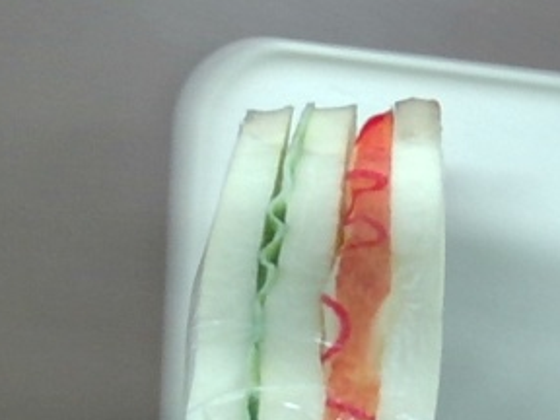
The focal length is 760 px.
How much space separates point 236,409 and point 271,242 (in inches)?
1.32

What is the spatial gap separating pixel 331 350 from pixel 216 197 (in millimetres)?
172

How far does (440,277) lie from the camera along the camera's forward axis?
0.137 meters

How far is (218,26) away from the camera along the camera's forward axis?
11.43 inches

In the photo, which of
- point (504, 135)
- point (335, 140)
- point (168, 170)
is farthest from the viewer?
point (168, 170)

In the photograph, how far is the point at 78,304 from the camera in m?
0.312

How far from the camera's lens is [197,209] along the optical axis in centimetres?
29.8

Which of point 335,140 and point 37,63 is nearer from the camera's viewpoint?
point 335,140

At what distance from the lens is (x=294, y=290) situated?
0.136m

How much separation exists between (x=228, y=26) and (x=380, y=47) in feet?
0.183

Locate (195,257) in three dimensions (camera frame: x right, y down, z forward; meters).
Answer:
(-0.033, 0.019, 0.301)

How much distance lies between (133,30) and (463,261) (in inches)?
5.90

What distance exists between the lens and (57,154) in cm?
30.5

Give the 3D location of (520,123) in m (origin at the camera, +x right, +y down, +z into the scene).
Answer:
(0.088, -0.032, 0.277)

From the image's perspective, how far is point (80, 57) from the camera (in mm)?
299

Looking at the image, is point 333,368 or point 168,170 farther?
point 168,170

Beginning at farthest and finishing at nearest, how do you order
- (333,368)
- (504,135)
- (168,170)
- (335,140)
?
1. (168,170)
2. (504,135)
3. (335,140)
4. (333,368)

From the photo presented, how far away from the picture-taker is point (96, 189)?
0.305 meters

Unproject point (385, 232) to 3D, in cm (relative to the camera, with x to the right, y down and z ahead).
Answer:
(2.0, 0.4, 14.3)

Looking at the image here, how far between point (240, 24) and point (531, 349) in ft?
0.544

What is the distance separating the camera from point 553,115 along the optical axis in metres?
0.275

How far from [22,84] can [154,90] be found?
5.0 cm

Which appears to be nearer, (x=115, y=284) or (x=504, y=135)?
(x=504, y=135)
